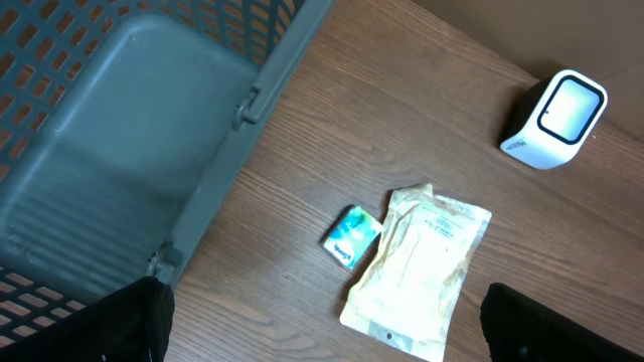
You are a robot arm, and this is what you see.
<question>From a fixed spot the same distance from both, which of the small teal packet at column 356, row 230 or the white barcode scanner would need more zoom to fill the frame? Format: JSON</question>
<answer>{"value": "the small teal packet"}</answer>
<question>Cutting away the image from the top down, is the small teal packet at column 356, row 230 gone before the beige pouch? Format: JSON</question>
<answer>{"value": "yes"}</answer>
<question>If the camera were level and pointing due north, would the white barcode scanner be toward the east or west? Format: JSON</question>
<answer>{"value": "east"}</answer>
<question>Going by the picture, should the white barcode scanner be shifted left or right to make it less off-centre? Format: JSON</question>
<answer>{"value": "left"}</answer>
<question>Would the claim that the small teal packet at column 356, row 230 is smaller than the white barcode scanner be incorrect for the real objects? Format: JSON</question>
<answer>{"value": "no"}</answer>
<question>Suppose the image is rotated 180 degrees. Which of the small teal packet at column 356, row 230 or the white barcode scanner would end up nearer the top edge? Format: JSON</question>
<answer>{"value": "the small teal packet"}</answer>
